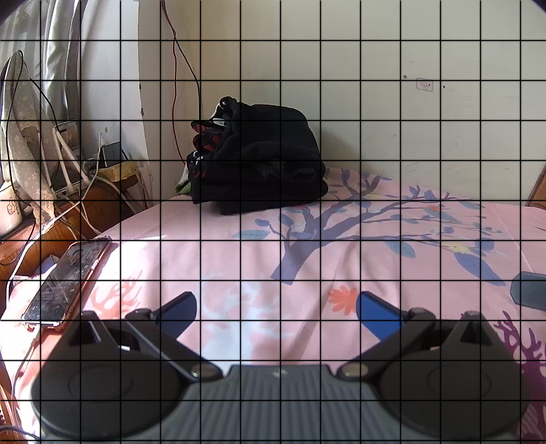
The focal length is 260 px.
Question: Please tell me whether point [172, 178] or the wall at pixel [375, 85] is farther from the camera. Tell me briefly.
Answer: Comparing the wall at pixel [375, 85] and point [172, 178], the more distant object is point [172, 178].

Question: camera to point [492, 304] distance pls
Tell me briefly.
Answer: The range from the camera to point [492, 304] is 15.8 centimeters.

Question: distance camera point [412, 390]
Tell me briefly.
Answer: The estimated depth of point [412, 390] from the camera is 4.6 centimeters.

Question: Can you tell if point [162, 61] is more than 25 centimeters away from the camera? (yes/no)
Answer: yes

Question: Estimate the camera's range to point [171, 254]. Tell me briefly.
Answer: Point [171, 254] sits 25.3 centimeters from the camera.

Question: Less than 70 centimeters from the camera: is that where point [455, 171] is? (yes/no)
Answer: yes

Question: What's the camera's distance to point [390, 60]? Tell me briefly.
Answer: Point [390, 60] sits 35.2 centimeters from the camera.

